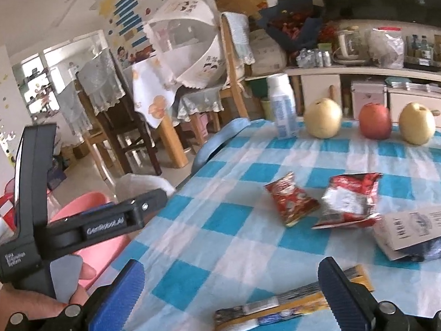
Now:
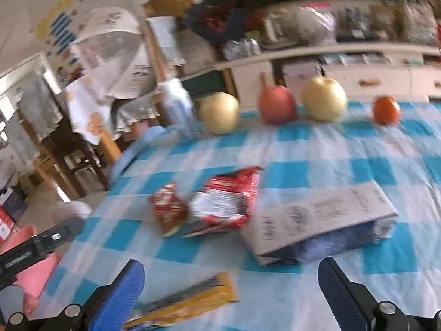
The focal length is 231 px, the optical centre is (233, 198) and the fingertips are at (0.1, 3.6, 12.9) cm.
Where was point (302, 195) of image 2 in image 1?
[412, 206]
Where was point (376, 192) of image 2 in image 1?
out of view
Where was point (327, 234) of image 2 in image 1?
out of view
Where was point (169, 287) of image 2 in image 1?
[300, 276]
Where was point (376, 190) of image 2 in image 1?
out of view
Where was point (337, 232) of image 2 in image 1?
out of view
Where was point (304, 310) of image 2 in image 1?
[425, 301]
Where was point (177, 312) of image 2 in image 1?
[320, 300]
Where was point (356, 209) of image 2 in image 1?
out of view
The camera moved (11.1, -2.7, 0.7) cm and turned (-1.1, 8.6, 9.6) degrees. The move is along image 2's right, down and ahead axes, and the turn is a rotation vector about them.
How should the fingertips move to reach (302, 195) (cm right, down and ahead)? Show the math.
Same point in image 1: (412, 206)
Lens distortion: too large to triangulate
Depth: about 25.8 cm
Right of the camera: about 7.9 cm
Down from the camera: about -0.3 cm
Offset = (right, down, depth) - fingertips = (7.9, -0.3, 25.8) - (0.1, 3.6, 12.9) = (7.8, -3.9, 12.9) cm
Between the fingers? no
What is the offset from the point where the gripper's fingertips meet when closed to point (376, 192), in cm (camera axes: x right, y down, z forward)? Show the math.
Same point in image 1: out of view, so can't triangulate
Depth: about 18.6 cm
Right of the camera: about 13.4 cm
Down from the camera: about -0.6 cm
Offset = (right, down, depth) - fingertips = (13.4, -0.6, 18.6) - (0.1, 3.6, 12.9) = (13.3, -4.2, 5.7) cm
Between the fingers? no
